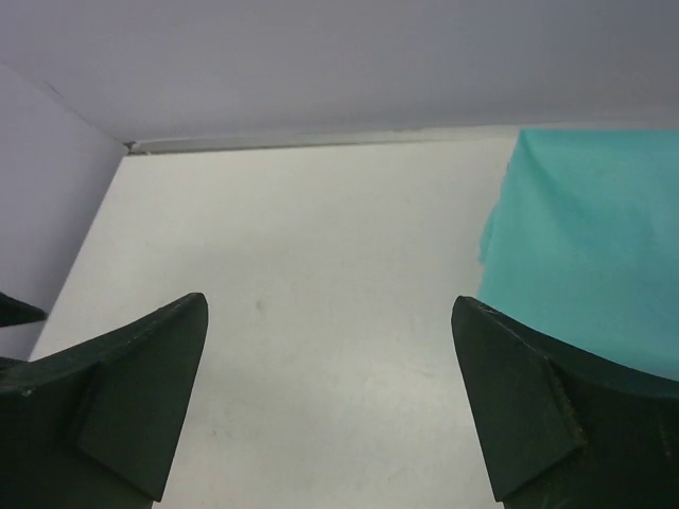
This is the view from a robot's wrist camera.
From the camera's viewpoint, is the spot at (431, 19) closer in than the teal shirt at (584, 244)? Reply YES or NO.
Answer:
NO
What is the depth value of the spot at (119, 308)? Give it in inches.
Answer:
Its depth is about 28.2 inches.
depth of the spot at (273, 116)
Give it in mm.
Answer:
It's 653 millimeters away.
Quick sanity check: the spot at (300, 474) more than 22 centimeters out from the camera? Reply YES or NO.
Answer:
YES
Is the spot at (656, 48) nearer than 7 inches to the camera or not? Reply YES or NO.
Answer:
NO
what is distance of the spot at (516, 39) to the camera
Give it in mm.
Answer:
Depth: 412 millimeters.
